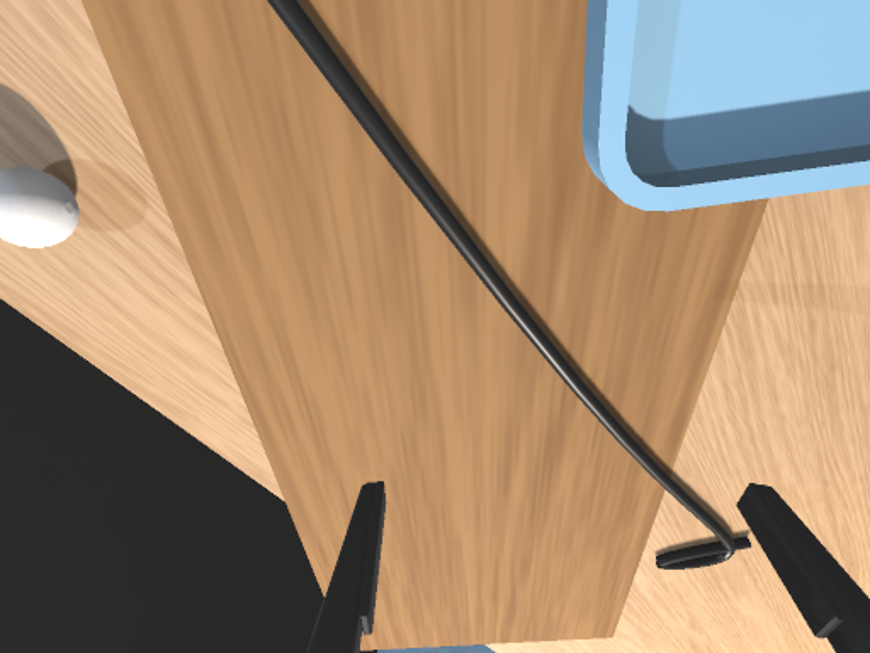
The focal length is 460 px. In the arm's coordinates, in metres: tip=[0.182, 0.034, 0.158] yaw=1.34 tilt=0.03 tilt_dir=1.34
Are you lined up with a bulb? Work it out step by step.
Bulb: at (34, 208)
Spot straight below the gripper: (498, 268)
Error right in the picture ≈ -0.144 m
Error up in the picture ≈ 0.033 m
Picture right, in the arm's axes = (cos(yaw), sin(yaw)) = (cos(1.34), sin(1.34)) = (0.229, 0.973)
Picture up, in the arm's axes = (-sin(yaw), cos(yaw)) = (-0.973, 0.229)
Move = error right × picture right + error up × picture up = -0.144 × (0.229, 0.973) + 0.033 × (-0.973, 0.229) = (-0.065, -0.133) m
New position = tip + move = (0.182, 0.034) + (-0.065, -0.133) = (0.117, -0.099) m
Distance to move = √((-0.065)² + (-0.133)²) = 0.148 m
Lined up (within 0.02 m)? 0.148 ≥ 0.02, so no
